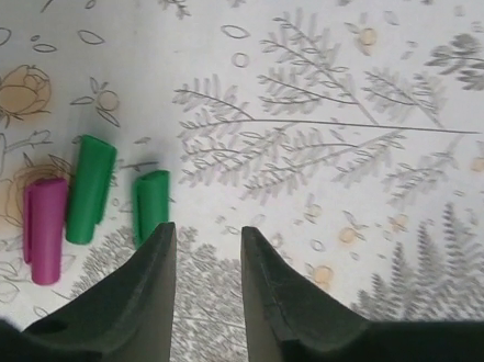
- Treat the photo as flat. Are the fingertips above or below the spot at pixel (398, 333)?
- Above.
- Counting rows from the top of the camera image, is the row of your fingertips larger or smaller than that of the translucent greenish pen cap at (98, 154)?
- Larger.
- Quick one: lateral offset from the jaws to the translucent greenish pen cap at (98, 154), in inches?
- Left by 1.6 inches.
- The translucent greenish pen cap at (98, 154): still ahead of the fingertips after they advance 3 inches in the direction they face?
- No.
